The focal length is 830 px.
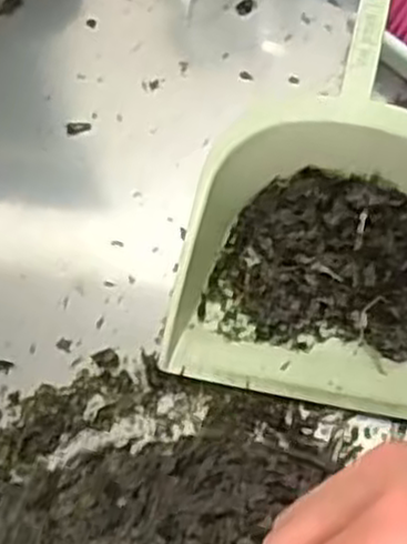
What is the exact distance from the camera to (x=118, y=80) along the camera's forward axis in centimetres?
81.6

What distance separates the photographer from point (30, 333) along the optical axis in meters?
0.689

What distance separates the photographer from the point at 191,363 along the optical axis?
64.5 centimetres

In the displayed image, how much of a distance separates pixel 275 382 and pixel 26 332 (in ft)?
0.705

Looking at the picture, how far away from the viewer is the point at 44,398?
66.0cm

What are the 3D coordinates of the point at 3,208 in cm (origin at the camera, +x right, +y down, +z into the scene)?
(-17.8, -5.7, 75.2)

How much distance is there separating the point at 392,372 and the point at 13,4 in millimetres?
565

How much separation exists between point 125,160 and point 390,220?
251mm

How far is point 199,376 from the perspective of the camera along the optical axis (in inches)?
25.24

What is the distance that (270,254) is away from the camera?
2.210ft

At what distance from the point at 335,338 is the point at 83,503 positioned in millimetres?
350

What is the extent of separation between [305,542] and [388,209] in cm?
44.0

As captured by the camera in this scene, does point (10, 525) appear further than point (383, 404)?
No

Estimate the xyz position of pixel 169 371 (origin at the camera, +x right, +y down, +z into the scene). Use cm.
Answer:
(-2.7, 7.8, 64.7)

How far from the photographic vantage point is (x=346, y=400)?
615 millimetres

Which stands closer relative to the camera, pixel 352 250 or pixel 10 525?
pixel 10 525

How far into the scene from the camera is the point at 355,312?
0.644 m

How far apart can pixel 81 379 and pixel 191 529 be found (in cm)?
34.9

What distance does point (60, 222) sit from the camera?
2.424ft

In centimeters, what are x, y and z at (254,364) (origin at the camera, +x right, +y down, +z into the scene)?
(3.9, 7.1, 63.2)
